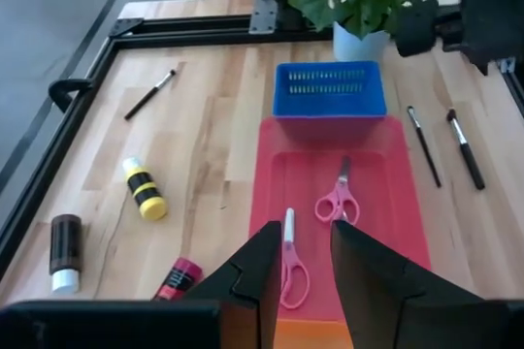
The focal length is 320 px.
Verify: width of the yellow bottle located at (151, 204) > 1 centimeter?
yes
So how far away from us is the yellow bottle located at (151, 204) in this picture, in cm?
40.8 centimeters
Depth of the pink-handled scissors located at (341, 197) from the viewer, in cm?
41.2 centimeters
